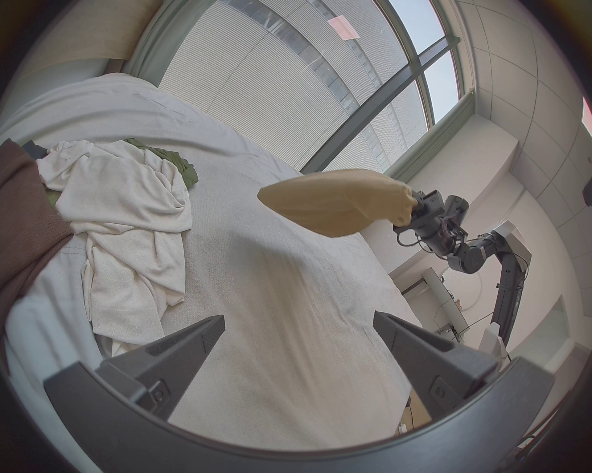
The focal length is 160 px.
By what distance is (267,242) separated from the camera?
33.8 cm

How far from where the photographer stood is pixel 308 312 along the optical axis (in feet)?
0.92

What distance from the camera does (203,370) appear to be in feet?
0.38

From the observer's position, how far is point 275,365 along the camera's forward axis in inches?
6.78

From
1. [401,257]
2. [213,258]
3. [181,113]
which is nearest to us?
[213,258]

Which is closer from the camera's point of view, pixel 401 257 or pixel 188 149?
pixel 188 149

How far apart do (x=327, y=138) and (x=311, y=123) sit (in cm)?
22.8

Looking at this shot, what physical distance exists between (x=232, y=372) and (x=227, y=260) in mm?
156

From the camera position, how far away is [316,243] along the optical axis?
1.660 feet

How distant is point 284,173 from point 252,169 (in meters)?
0.34

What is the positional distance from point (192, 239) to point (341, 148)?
1440mm

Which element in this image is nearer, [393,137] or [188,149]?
[188,149]

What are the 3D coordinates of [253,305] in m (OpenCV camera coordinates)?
(-0.062, 0.099, 0.216)

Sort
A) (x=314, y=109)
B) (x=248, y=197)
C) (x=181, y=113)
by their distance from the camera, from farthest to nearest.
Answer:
(x=314, y=109) → (x=181, y=113) → (x=248, y=197)

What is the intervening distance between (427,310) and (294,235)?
2.71m

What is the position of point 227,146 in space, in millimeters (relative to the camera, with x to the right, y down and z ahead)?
(-269, -357, 547)

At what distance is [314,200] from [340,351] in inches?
11.07

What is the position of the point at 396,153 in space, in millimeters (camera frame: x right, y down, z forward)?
(1168, -976, 1535)

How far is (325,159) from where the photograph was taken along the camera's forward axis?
52.13 inches

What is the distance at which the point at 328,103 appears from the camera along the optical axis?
1.05m

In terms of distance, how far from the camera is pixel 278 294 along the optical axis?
0.26 m

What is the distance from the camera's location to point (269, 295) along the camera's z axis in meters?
0.25
